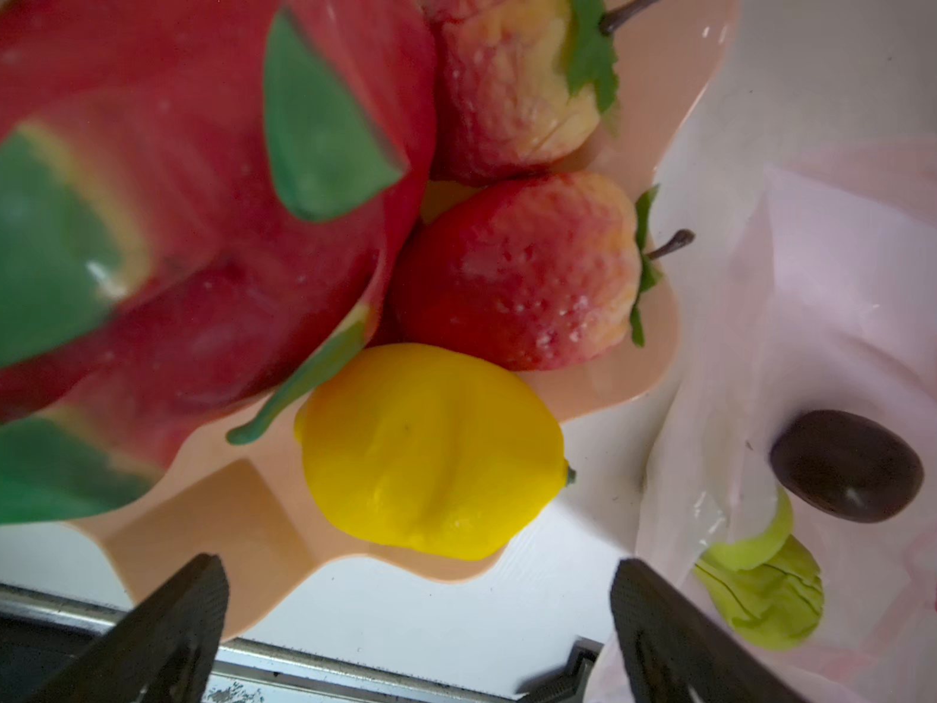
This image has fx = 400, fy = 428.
Which sideways direction should the gripper take to line up with the dark purple round fruit seen at 843,462?
Answer: Right
Is the dark purple round fruit seen at 843,462 farther from or closer to the camera than the peach plate seen at 229,503? State which.
Answer: Farther
is the peach plate seen at 229,503 left or right of the dark purple round fruit seen at 843,462 in this picture?
Answer: Left
